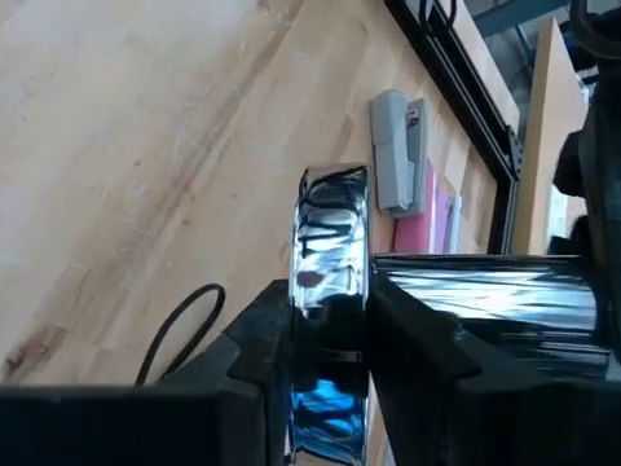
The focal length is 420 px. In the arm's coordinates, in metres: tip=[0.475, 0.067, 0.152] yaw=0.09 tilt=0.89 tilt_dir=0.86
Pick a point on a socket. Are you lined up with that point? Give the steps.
Socket: at (330, 233)
Going straight down, the gripper lands at: (114, 310)
Error right in the picture ≈ -0.013 m, ignoring height (the point only appears right of the landing spot because of the viewpoint)
Error up in the picture ≈ 0.014 m
Picture right, in the arm's axes = (cos(yaw), sin(yaw)) = (cos(0.09), sin(0.09)) = (0.996, 0.090)
Picture up, in the arm's axes = (-sin(yaw), cos(yaw)) = (-0.090, 0.996)
Move = error right × picture right + error up × picture up = -0.013 × (0.996, 0.090) + 0.014 × (-0.090, 0.996) = (-0.014, 0.013) m
New position = tip + move = (0.475, 0.067) + (-0.014, 0.013) = (0.461, 0.080) m
Length of the move = √((-0.014)² + 0.013²) = 0.019 m
Lined up (within 0.02 m)? 0.019 < 0.02, so yes
